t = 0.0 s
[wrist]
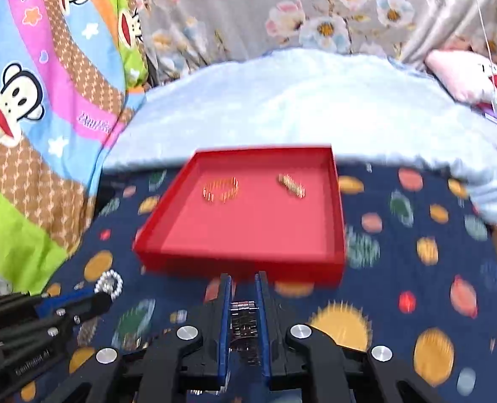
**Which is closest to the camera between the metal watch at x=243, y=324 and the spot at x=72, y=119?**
The metal watch at x=243, y=324.

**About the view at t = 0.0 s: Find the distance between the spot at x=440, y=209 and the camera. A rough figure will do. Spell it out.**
Thirteen inches.

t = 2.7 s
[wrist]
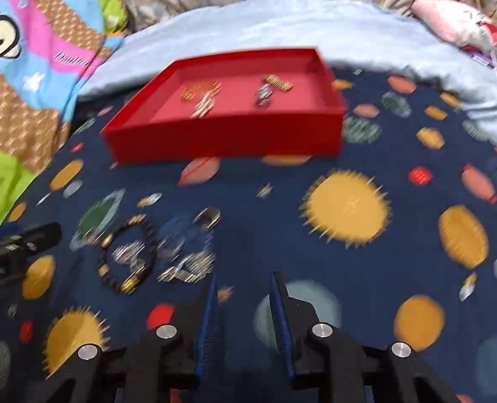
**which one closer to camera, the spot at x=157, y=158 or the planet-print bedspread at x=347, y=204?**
The planet-print bedspread at x=347, y=204.

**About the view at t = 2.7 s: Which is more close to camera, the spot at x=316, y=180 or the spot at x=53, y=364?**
The spot at x=53, y=364.

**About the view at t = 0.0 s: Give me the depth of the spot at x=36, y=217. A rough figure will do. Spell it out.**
Sixteen inches.

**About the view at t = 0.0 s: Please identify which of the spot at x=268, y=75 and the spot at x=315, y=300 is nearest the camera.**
The spot at x=315, y=300.

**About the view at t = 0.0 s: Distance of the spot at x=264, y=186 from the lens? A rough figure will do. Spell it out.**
Seventeen inches.

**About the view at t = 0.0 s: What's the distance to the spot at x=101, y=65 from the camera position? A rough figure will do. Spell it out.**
Twenty-seven inches.

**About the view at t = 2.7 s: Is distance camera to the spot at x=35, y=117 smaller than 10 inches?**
No.

